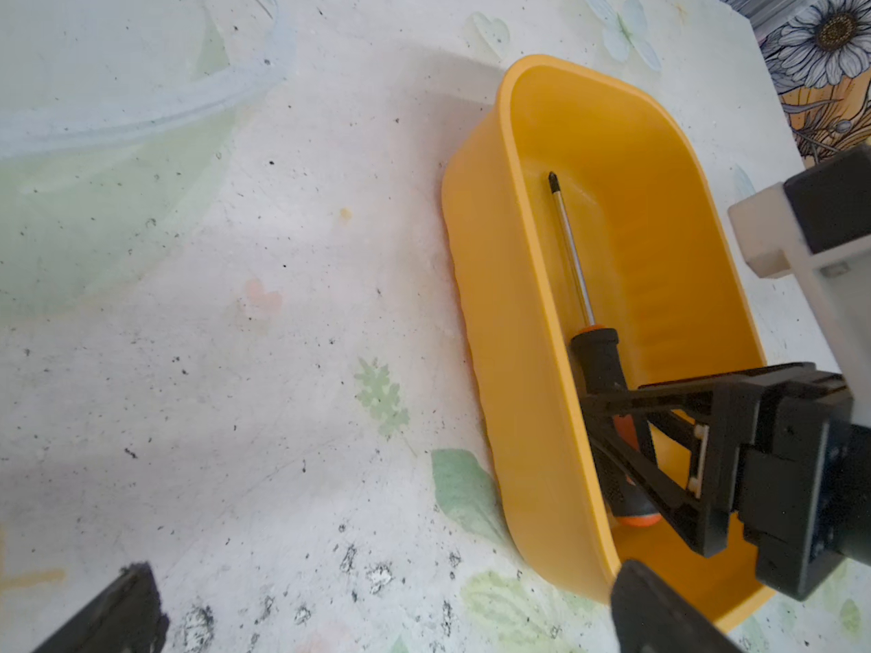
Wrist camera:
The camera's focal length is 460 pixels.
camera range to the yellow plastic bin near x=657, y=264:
11.8 inches
